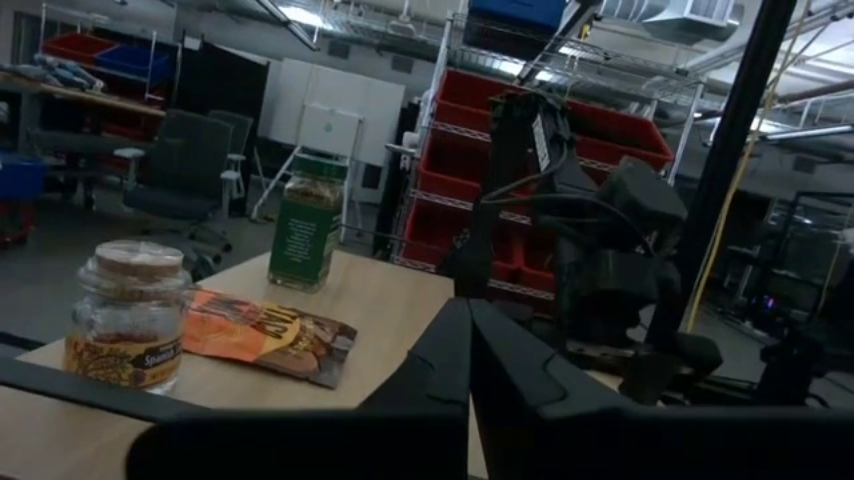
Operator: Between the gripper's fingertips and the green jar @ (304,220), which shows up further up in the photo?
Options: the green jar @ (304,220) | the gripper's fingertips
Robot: the green jar @ (304,220)
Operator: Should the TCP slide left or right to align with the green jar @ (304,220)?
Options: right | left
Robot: left
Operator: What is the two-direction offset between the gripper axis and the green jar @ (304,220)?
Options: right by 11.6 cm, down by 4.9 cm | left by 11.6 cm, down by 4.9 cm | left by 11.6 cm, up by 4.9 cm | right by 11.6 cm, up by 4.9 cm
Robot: left by 11.6 cm, down by 4.9 cm
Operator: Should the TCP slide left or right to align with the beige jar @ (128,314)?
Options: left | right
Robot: left
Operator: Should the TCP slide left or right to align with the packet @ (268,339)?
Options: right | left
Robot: left
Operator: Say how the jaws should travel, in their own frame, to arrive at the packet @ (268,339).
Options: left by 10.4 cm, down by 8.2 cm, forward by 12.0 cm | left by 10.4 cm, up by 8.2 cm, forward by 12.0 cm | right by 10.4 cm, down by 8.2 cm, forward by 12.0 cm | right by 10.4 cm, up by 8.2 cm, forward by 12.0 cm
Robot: left by 10.4 cm, down by 8.2 cm, forward by 12.0 cm
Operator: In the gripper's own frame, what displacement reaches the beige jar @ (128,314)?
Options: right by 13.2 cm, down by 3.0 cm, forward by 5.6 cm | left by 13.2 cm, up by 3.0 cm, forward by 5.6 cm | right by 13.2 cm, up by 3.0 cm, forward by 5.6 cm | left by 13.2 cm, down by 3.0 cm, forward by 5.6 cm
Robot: left by 13.2 cm, down by 3.0 cm, forward by 5.6 cm
